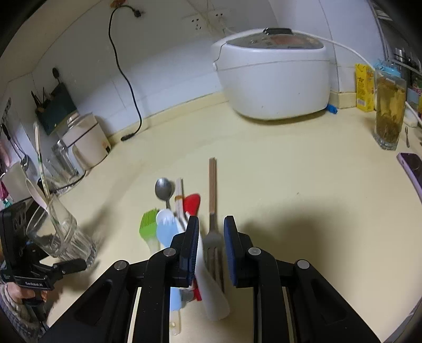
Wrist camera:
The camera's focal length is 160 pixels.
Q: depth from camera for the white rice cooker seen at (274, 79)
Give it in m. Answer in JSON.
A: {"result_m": 0.22}
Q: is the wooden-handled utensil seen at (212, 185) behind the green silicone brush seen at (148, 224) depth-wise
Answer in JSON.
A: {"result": true}
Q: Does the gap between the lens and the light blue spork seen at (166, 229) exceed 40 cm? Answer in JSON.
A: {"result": false}
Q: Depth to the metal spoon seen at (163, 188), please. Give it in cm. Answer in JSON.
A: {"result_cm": 24}
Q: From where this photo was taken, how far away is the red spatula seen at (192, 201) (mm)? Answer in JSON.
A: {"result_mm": 213}
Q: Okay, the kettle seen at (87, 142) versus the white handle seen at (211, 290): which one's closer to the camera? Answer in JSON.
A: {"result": "white handle"}
